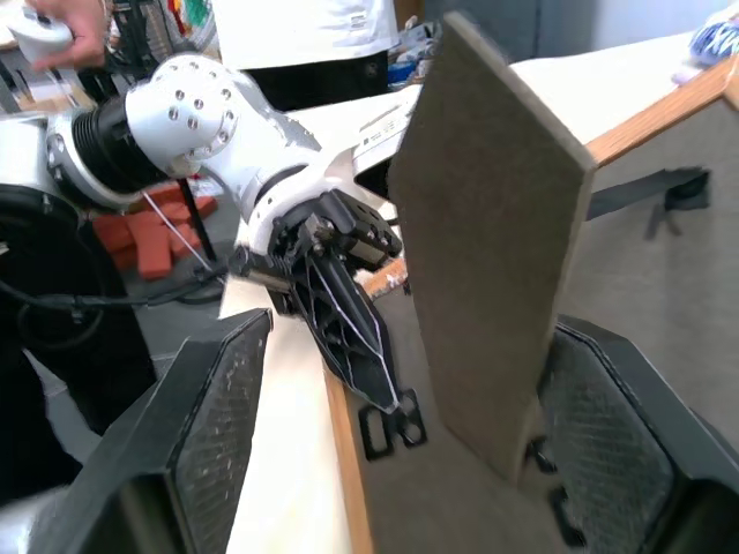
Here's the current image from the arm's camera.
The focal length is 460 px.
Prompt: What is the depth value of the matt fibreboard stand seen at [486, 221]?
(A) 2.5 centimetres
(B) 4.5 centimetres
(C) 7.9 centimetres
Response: C

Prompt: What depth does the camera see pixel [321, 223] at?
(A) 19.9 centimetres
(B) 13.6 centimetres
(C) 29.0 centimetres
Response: A

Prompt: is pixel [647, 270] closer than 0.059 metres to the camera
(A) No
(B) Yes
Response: A

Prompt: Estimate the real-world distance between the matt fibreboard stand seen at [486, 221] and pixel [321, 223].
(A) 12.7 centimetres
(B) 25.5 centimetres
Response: A

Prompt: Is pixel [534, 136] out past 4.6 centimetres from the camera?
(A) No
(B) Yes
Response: B

